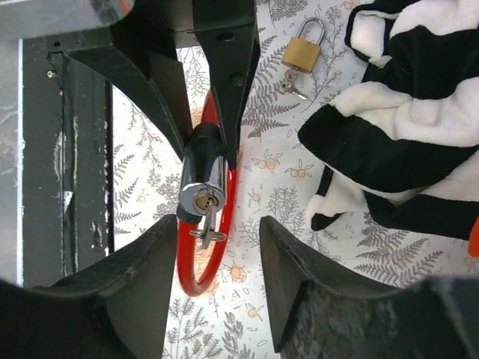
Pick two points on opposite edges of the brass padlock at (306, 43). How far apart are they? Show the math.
Real span ≈ 3.6 cm
Opposite edges: (292, 37), (320, 50)
Span in pixels = √((320 − 292)² + (50 − 37)²) = 31 px
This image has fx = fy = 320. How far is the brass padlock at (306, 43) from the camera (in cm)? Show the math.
Depth = focal length × real span / span in pixels = 320 × 3.6 / 31 = 37.2 cm
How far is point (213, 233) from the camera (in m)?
0.151
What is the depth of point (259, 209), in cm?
37.6
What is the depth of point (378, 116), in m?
0.310
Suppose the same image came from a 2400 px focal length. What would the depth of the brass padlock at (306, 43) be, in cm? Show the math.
Depth = focal length × real span / span in pixels = 2400 × 3.6 / 31 = 278.7 cm
